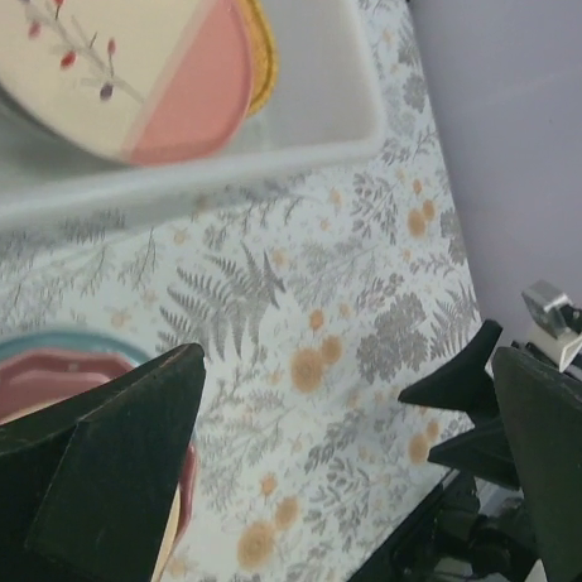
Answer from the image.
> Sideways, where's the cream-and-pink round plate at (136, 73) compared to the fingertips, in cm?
15.2 cm left.
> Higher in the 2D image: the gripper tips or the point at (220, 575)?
The gripper tips.
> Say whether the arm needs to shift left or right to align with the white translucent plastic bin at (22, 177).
Left.
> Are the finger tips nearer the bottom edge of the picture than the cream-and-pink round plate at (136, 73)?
Yes.
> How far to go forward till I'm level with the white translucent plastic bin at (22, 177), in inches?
About 7.9 in.
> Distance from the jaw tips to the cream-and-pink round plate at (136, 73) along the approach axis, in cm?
About 25.8 cm.
